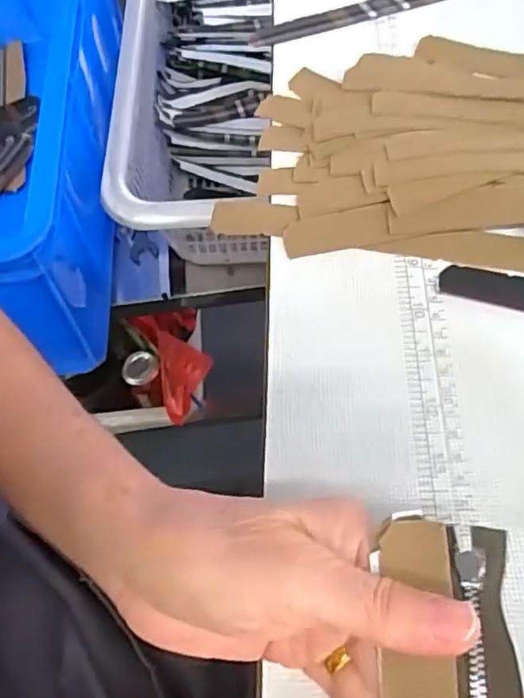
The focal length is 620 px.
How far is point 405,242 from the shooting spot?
32.3cm

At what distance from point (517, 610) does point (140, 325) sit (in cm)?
69.2

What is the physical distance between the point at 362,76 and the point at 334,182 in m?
0.09

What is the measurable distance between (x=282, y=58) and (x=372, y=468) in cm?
28.7

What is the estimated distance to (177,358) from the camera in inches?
35.34

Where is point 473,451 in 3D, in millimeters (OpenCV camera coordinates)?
(94, 44, 280)

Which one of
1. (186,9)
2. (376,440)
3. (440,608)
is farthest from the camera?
(186,9)

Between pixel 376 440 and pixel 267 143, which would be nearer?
pixel 376 440

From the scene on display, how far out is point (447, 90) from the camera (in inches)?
14.02

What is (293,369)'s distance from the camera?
0.30 metres

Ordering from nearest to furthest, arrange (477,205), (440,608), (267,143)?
(440,608)
(477,205)
(267,143)

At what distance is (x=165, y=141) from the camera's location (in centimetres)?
62.7

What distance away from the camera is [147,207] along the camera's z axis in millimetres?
481

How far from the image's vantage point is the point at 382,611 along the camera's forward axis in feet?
0.64

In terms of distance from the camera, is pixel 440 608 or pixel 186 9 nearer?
pixel 440 608

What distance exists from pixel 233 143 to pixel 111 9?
299 mm

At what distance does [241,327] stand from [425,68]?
526mm

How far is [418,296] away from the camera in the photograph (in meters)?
0.31

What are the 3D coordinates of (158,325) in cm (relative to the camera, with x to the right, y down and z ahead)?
(-14.3, -3.8, 86.7)

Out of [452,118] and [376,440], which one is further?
[452,118]

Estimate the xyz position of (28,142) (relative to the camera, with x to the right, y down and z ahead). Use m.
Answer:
(-0.261, -0.235, 0.673)

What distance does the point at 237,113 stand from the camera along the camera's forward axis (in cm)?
62.4

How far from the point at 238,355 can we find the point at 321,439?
1.968ft
